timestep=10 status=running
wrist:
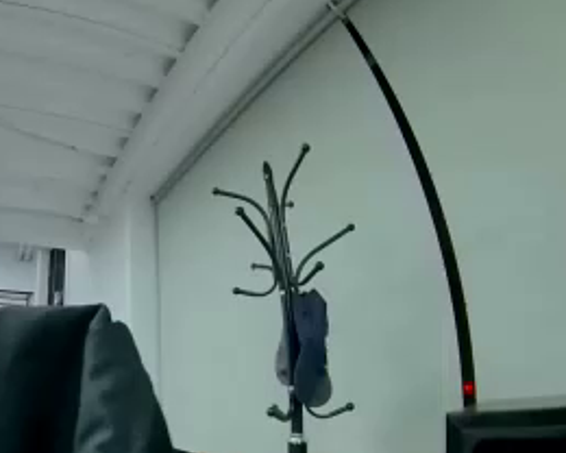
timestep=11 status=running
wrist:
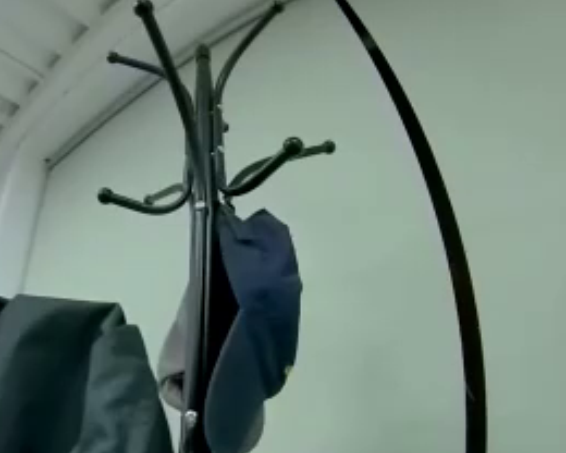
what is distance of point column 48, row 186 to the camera About 5.6 feet
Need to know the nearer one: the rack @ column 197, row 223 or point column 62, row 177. The rack @ column 197, row 223
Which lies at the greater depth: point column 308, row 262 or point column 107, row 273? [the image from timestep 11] Point column 107, row 273
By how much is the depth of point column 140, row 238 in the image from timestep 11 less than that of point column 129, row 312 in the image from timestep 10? 3.1 feet
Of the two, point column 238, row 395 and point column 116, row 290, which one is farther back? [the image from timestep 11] Point column 116, row 290
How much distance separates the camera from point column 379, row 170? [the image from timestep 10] About 4.2 feet
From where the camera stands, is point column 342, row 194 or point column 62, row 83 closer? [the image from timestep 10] Point column 342, row 194
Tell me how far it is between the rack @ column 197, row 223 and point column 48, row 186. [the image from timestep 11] About 6.0 feet
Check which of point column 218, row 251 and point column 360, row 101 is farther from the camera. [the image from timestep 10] Point column 218, row 251
